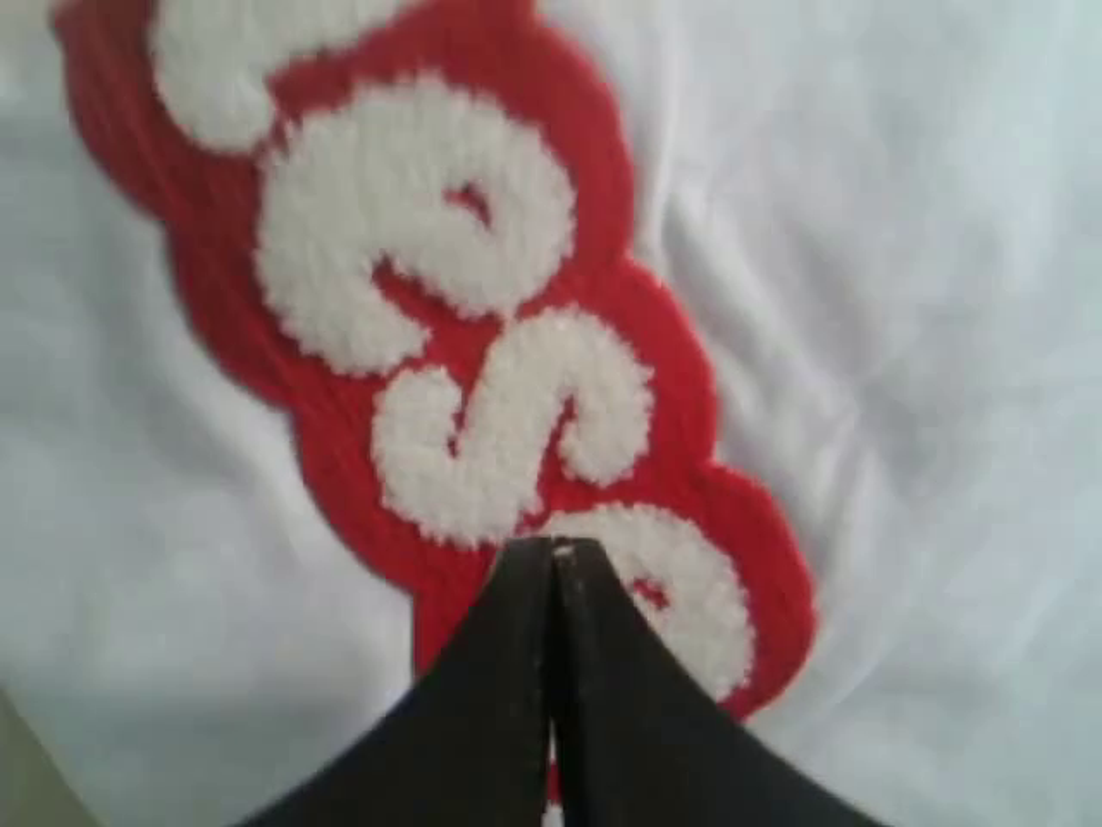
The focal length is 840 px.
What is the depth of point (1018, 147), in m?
0.165
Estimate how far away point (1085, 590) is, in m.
0.173
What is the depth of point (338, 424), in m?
0.157
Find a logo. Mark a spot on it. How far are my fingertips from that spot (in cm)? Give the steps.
Where the fingertips would meet: pixel (559, 601), depth ≈ 12.0 cm
Logo: pixel (465, 345), depth ≈ 15.9 cm
Ahead = object depth − fingertip depth = 15.9 − 12.0 = 3.9 cm
Right of the fingertips ≈ -1.7 cm
Down from the fingertips ≈ -3.8 cm
Distance = √(ahead² + right² + down²) = √(3.9² + (-1.7)² + (-3.8)²) = 5.7 cm
